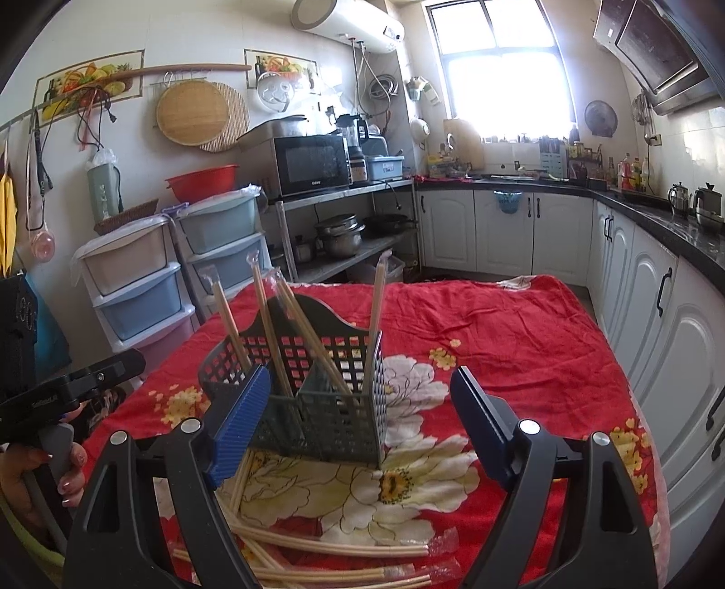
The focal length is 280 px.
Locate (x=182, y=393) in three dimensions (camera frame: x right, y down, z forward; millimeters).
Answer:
(-286, 153, 364)

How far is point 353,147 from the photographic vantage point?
4.479ft

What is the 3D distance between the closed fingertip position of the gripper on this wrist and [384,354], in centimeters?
28.4

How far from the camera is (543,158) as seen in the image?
5.282 ft

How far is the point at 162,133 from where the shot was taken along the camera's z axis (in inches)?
32.46

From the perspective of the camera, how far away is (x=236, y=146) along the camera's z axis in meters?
1.134

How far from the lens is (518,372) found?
0.312 metres

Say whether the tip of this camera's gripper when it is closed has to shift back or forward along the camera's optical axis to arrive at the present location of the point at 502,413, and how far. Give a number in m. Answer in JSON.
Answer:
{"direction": "back", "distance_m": 0.050}

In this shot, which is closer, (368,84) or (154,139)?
(154,139)

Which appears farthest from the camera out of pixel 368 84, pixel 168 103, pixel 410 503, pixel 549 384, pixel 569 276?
pixel 368 84

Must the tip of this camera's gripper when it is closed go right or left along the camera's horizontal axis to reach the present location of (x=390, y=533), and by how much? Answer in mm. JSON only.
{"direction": "right", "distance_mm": 25}

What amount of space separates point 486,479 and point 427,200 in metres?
1.902

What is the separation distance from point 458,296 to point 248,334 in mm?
398

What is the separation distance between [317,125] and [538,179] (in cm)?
153.4

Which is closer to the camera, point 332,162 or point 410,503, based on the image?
point 410,503

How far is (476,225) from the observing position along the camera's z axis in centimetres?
172.2

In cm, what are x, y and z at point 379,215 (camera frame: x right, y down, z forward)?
(14.4, -61.8, 202.6)

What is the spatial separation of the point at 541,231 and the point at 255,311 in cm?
169.1

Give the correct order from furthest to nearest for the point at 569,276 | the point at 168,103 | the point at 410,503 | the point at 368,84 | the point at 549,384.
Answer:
the point at 368,84
the point at 569,276
the point at 168,103
the point at 549,384
the point at 410,503

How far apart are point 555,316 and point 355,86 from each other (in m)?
2.172

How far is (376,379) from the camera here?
0.756 ft

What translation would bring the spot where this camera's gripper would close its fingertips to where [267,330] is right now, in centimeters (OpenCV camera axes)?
(-9.3, -0.5, 13.6)

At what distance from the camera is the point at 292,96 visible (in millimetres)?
1256

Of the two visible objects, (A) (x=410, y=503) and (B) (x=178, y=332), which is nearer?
(A) (x=410, y=503)

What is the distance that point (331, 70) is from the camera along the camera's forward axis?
1.503 metres

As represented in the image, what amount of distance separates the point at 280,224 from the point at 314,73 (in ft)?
4.199

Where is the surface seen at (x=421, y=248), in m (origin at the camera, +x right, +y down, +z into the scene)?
(0.468, -0.374, 2.056)
